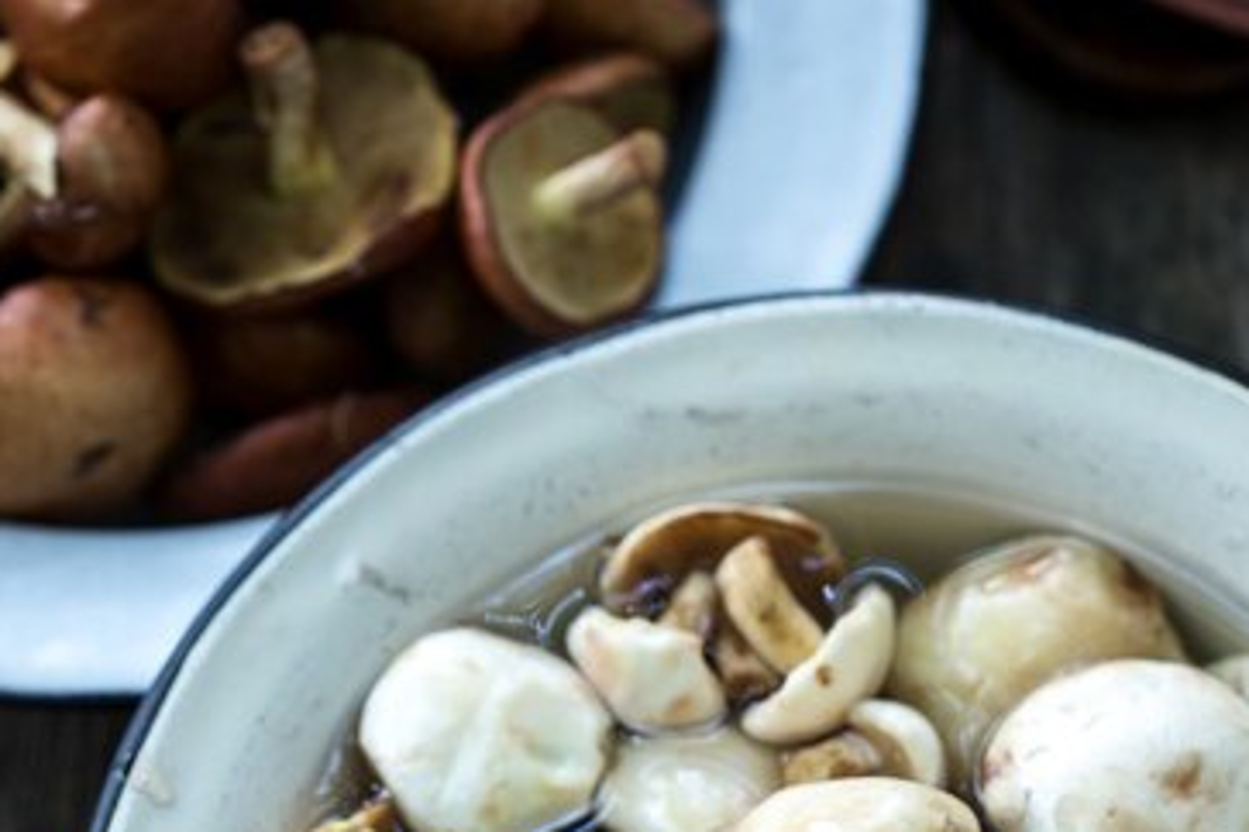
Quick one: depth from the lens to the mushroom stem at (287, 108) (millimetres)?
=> 658 millimeters
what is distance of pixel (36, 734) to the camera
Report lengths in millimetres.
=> 679 millimeters
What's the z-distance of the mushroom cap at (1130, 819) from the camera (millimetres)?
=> 562 millimeters
